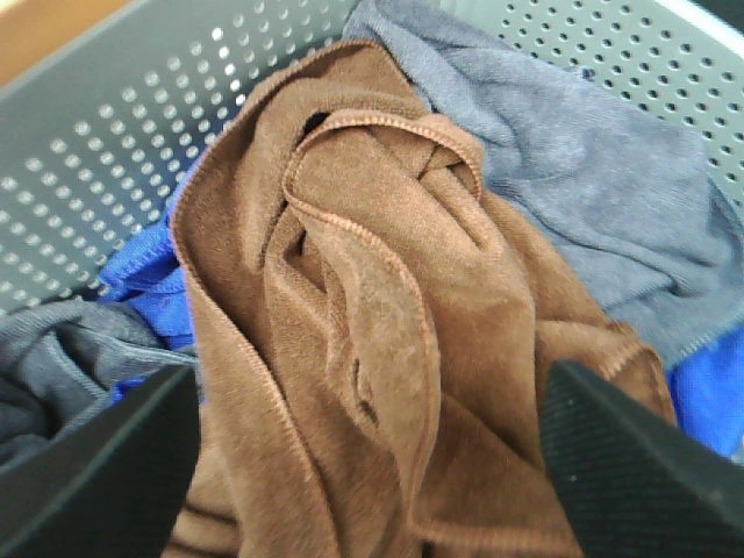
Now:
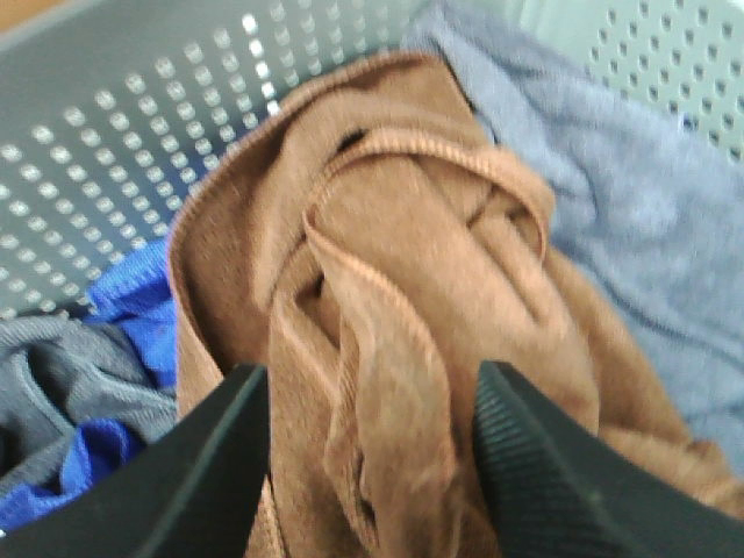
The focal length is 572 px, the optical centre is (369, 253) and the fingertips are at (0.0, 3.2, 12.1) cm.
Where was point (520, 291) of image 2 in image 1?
[464, 225]
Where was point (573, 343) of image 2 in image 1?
[510, 261]
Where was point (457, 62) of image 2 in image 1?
[392, 44]
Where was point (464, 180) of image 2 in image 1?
[410, 143]
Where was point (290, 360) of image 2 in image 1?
[286, 307]
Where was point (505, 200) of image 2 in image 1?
[445, 155]
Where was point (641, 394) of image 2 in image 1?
[569, 295]
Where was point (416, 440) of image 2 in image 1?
[401, 340]
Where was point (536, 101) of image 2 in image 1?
[462, 70]
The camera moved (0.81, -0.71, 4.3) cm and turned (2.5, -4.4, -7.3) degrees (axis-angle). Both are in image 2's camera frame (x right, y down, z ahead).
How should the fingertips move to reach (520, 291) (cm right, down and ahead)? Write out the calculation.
Match in image 1: (464, 225)
Lens distortion: small
Without the rotation = (464, 225) rotated by (-2.5, 4.4, 7.3) degrees = (511, 265)
Parallax in y = 265 - 291 = -26 px
Pixels from centre = 265 - 253 = 12 px
Depth = (focal length * move down - pixels from centre * move ahead) / parallax = (572 * (-0.71) - 12 * 4.3) / (-26) = (-406.12 - 51.6) / (-26) = -457.72 / (-26) = 17.6 cm
Right of the camera = (x - centre x) * depth / focal length = (520 - 369) * 17.6 / 572 = 4.6 cm
Down from the camera = (y - centre y) * depth / focal length = (291 - 253) * 17.6 / 572 = 1.2 cm
Offset = (right, down, depth) - fingertips = (4.6, 1.2, 17.6) - (0.0, 3.2, 12.1) = (4.6, -2.0, 5.5) cm
Between the fingers? no
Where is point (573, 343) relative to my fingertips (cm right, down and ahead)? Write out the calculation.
Match in image 1: (510, 261)
Lens distortion: small
Without the rotation = (510, 261) rotated by (-2.5, 4.4, 7.3) degrees = (554, 308)
Parallax in y = 308 - 343 = -35 px
Pixels from centre = 308 - 253 = 55 px
Depth = (focal length * move down - pixels from centre * move ahead) / parallax = (572 * (-0.71) - 55 * 4.3) / (-35) = (-406.12 - 236.5) / (-35) = -642.62 / (-35) = 18.4 cm
Right of the camera = (x - centre x) * depth / focal length = (573 - 369) * 18.4 / 572 = 6.6 cm
Down from the camera = (y - centre y) * depth / focal length = (343 - 253) * 18.4 / 572 = 2.9 cm
Offset = (right, down, depth) - fingertips = (6.6, 2.9, 18.4) - (0.0, 3.2, 12.1) = (6.6, -0.3, 6.3) cm
Between the fingers? no
